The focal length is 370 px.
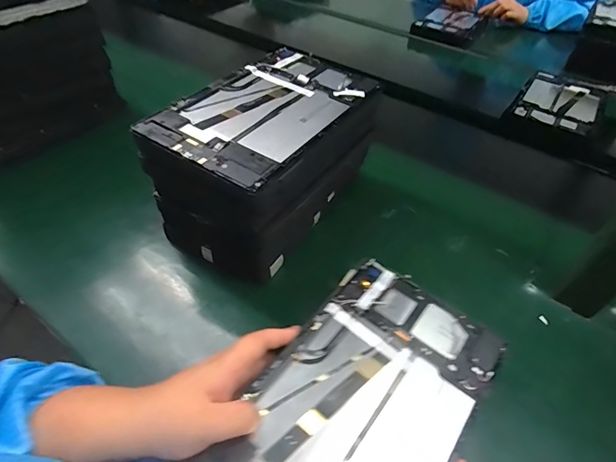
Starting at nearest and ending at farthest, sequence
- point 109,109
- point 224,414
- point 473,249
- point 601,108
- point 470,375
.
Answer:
point 224,414 → point 470,375 → point 473,249 → point 109,109 → point 601,108

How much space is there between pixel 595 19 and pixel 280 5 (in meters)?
0.943

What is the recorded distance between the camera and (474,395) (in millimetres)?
289

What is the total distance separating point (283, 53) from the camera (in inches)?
18.41

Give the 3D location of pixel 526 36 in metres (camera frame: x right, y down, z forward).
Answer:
(0.656, -0.583, 1.091)

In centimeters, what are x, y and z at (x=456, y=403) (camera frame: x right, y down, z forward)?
(11.5, 13.3, 28.3)

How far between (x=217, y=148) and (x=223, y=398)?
20.2cm

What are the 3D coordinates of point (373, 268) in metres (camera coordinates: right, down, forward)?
(0.065, 0.037, 0.368)

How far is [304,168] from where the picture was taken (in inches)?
13.90

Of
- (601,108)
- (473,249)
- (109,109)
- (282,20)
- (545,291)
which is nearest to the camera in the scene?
(545,291)

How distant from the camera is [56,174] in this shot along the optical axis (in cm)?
60.9

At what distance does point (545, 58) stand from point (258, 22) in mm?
949

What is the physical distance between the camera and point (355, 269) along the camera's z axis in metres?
0.370

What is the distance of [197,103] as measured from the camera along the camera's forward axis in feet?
1.269

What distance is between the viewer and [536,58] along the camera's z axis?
1107 millimetres

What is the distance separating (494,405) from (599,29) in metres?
0.922

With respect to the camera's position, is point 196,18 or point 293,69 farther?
point 196,18

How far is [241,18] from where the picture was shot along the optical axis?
1.292 m

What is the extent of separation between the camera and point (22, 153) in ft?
1.857

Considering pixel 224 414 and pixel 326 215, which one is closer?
pixel 224 414

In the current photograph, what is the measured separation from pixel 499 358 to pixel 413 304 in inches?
3.26

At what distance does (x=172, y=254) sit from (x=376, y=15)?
138.6cm
